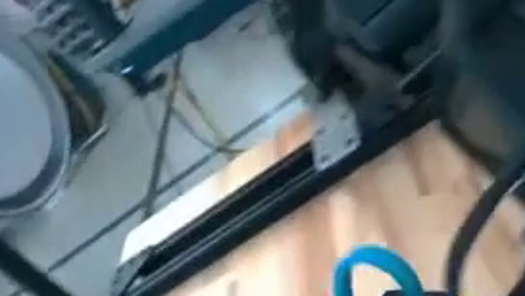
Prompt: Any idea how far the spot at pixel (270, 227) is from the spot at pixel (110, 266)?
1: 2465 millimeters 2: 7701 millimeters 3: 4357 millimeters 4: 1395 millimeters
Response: 1

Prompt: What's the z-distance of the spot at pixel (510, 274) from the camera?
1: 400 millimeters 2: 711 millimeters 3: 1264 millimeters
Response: 1

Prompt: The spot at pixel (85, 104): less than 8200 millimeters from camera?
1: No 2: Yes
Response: 2

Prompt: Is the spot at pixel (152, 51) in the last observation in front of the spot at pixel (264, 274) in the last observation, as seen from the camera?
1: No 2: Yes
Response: 1

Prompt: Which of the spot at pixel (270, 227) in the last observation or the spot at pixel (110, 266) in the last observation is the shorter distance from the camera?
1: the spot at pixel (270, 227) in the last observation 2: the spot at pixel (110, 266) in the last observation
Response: 1

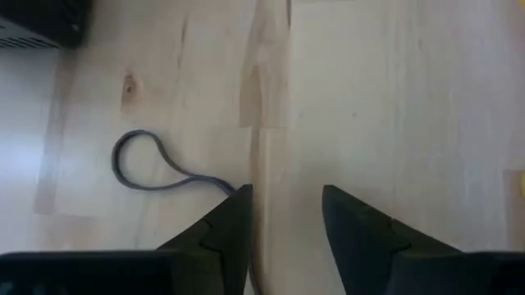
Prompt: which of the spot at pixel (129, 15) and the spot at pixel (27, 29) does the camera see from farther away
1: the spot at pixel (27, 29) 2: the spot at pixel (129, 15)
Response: 2

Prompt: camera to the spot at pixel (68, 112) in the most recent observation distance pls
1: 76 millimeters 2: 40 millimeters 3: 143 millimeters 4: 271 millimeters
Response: 3

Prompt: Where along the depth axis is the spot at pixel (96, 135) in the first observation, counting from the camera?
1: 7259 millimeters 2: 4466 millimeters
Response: 2

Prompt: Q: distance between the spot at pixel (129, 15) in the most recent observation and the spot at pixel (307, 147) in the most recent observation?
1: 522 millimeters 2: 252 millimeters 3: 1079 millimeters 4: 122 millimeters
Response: 4

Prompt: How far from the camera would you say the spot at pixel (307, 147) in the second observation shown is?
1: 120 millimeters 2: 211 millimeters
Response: 1

